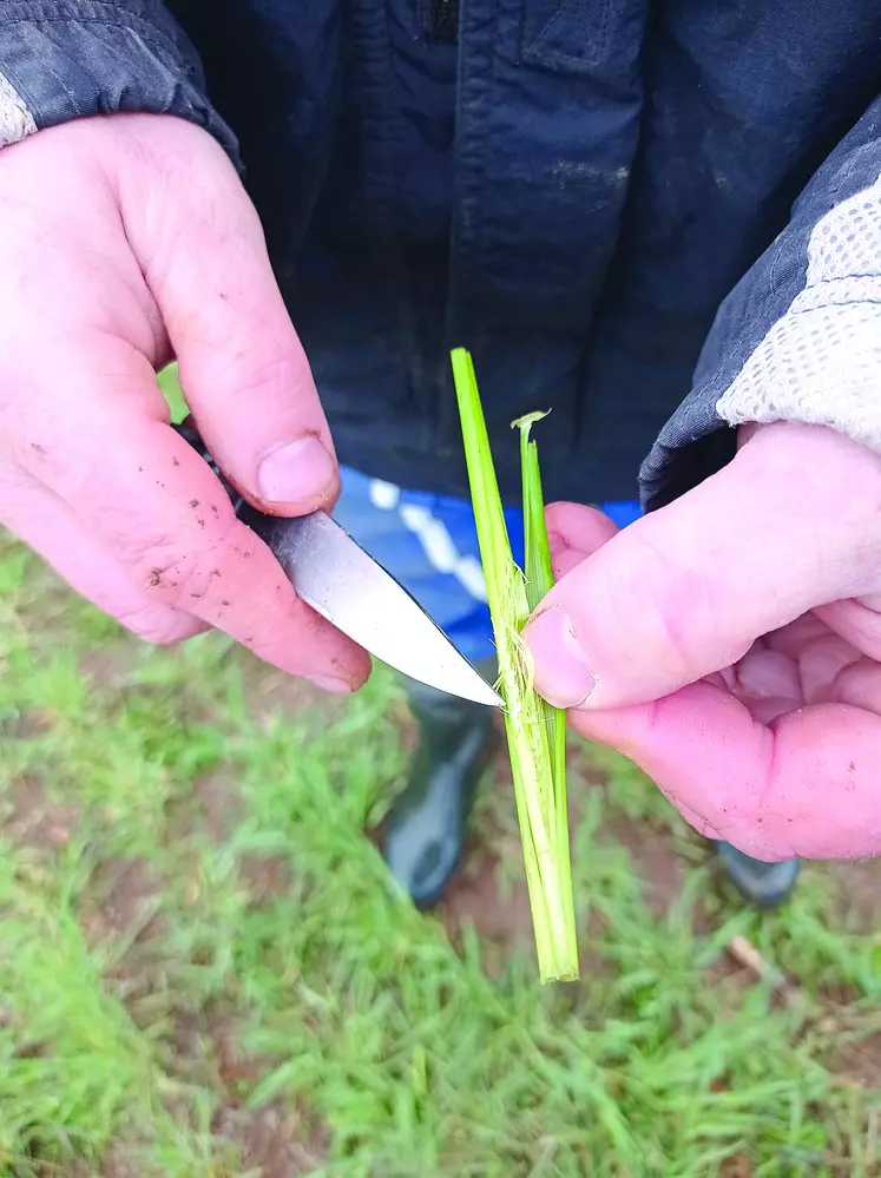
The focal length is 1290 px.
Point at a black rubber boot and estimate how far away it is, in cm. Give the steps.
Pixel: (439, 791)
Edge pixels: (418, 907), (481, 669)
Size in the image = √((481 - 418)² + (907 - 669)²) = 246 px
True size ≈ 27.0 cm
Depth = focal length × true size / size in the image = 1290 × 27.0 / 246 = 141.6 cm
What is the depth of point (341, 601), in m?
0.874
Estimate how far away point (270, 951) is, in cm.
135.1
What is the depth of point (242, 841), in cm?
141.9
